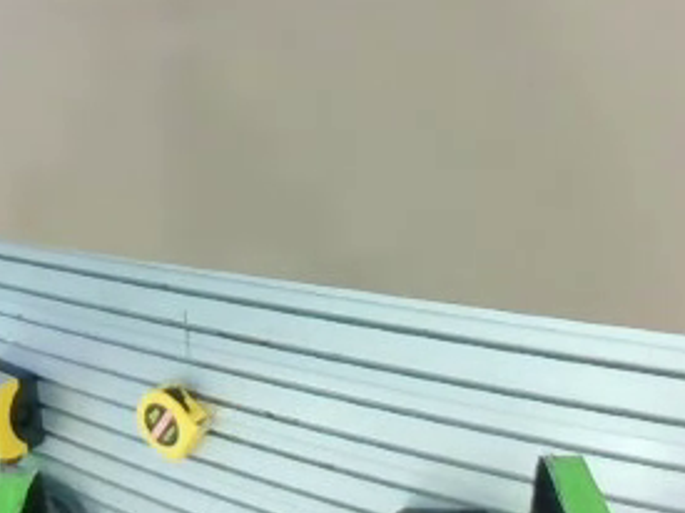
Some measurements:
To fit around the yellow tape measure at (173, 419), the fingers should spread 0.058 meters.
From where the picture was taken, the yellow tape measure at (173, 419) is about 0.729 meters away.
